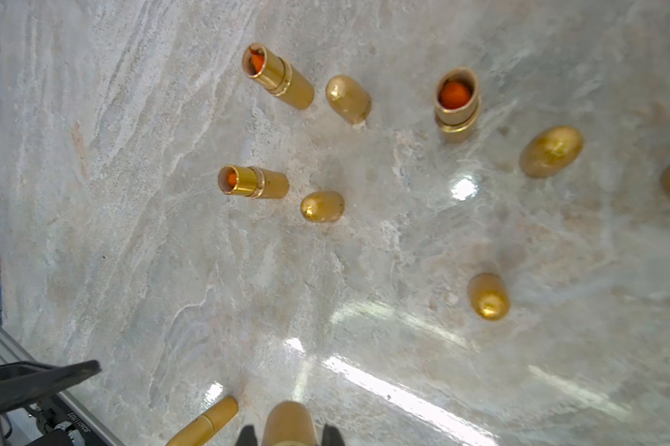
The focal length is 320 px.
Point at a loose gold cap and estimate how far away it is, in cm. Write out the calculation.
Location: (489, 296)
Edge pixels: (471, 303), (505, 290)
Span in the image = √((505 - 471)² + (303 - 290)²) = 36 px
Real span ≈ 1.6 cm
Depth = focal length · real span / span in the image = 320 · 1.6 / 36 = 14.2 cm
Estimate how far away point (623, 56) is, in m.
0.144
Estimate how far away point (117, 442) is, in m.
0.389
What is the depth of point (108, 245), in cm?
34.6
